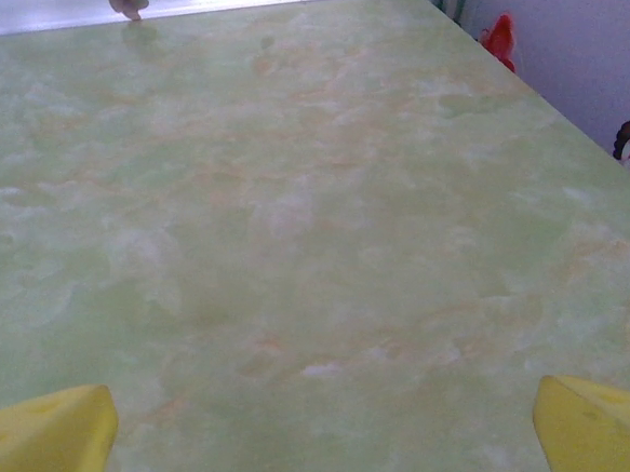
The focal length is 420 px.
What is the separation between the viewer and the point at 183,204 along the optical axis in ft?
0.744

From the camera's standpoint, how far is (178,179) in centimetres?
24.0

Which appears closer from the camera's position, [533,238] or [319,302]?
[319,302]

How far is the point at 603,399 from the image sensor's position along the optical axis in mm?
78

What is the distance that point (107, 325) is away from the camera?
0.179 metres

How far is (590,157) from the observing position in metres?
0.254

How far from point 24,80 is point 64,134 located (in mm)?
89

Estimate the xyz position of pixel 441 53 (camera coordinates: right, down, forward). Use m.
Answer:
(0.103, -0.149, 0.342)

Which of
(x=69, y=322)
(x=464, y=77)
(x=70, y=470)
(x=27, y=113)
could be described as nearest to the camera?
(x=70, y=470)

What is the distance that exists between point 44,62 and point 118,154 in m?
0.151

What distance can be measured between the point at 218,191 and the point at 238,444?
5.24 inches

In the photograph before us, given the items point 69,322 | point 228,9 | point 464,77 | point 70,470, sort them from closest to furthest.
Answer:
point 70,470, point 69,322, point 464,77, point 228,9

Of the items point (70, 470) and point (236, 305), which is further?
point (236, 305)

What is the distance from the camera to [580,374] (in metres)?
0.165

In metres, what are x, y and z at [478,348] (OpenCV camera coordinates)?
(0.067, 0.046, 0.172)

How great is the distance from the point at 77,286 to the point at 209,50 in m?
0.233

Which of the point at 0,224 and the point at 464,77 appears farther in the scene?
the point at 464,77

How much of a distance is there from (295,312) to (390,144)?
132 mm

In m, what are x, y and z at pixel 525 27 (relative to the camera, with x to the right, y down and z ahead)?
(0.185, -0.183, 0.366)

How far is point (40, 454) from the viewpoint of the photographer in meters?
0.072

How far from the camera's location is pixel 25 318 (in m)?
0.181

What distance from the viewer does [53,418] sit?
0.077 m

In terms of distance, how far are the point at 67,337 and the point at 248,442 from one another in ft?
0.294
